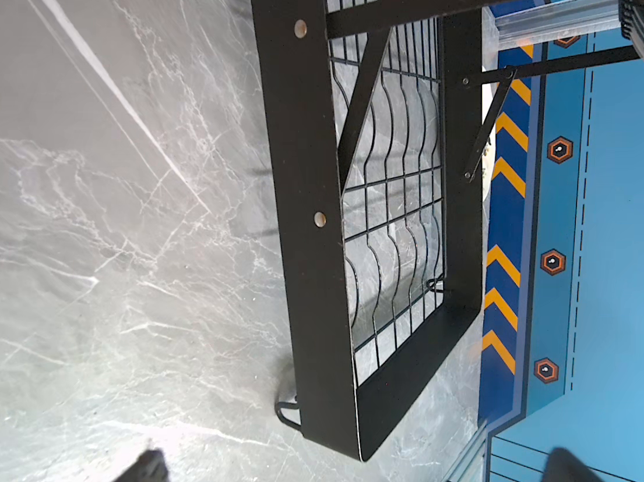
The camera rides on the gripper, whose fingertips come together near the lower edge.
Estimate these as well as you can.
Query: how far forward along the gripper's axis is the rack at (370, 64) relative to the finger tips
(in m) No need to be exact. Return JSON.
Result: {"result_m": 0.15}
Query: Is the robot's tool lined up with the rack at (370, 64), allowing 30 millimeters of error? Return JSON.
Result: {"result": false}
